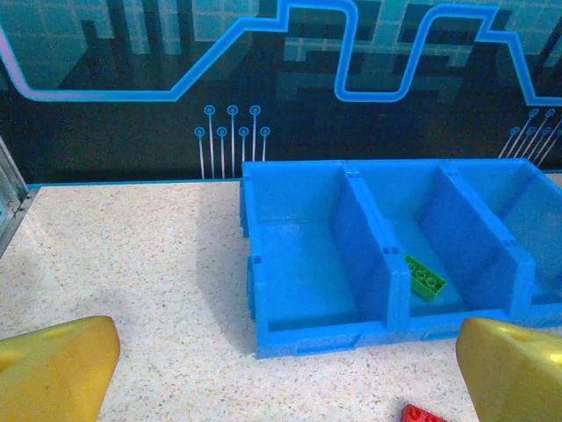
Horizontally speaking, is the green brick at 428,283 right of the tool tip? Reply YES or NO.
YES
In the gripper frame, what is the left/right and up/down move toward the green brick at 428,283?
right by 190mm; down by 220mm
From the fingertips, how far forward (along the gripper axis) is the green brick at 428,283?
297mm
